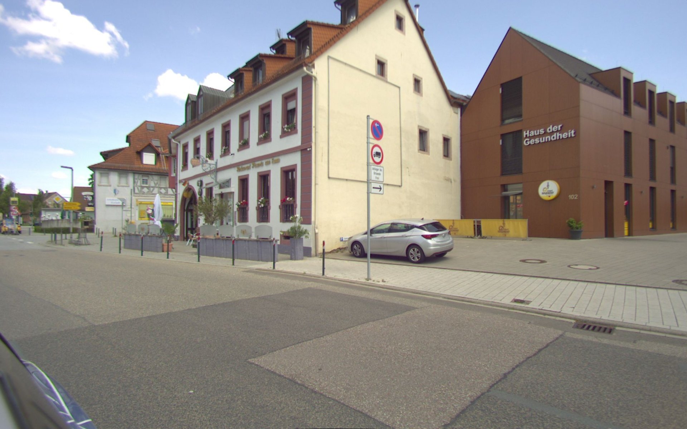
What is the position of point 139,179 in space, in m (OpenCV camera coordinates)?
(-24.33, -4.02, 43.72)

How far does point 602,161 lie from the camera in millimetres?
18343

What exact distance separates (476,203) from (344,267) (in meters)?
14.2

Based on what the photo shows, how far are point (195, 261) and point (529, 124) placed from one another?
18.1 meters

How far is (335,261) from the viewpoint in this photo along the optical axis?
12.3 metres

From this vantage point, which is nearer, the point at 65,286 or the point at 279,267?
the point at 65,286

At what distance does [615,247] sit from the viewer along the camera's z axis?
12.5m

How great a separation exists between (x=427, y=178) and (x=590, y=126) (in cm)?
822

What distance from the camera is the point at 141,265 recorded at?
1183 cm

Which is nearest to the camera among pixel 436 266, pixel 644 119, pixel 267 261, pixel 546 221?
pixel 436 266

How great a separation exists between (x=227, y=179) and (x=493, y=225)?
14606mm

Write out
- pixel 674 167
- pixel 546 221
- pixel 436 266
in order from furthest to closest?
pixel 674 167
pixel 546 221
pixel 436 266

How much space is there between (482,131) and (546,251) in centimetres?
1157

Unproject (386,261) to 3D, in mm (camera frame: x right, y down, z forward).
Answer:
(1636, 1600, 12062)

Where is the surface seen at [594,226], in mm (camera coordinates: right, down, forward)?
(12750, 661, 17782)

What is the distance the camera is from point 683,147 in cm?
2425

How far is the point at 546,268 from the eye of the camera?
981cm

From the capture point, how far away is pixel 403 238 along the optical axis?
1245 centimetres

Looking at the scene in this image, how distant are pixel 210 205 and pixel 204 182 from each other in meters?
7.29

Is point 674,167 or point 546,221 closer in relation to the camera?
point 546,221

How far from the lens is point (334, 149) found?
51.2 feet

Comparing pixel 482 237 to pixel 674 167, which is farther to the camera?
pixel 674 167

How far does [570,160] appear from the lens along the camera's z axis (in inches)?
694
